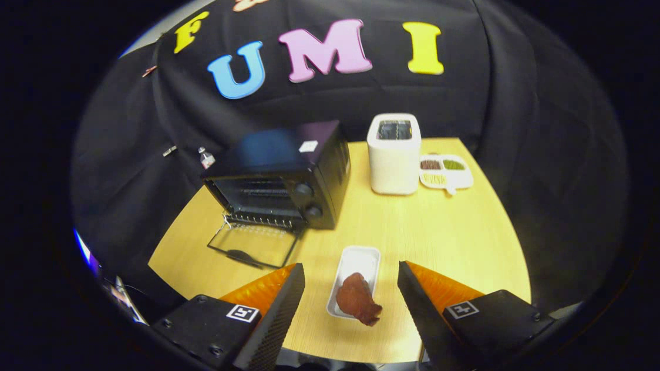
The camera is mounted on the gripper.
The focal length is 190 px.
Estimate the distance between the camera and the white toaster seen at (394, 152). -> 391 mm.
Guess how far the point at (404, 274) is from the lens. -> 118 mm.
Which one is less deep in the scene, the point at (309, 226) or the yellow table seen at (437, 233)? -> The yellow table seen at (437, 233).
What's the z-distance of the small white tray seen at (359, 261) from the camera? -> 334 mm.
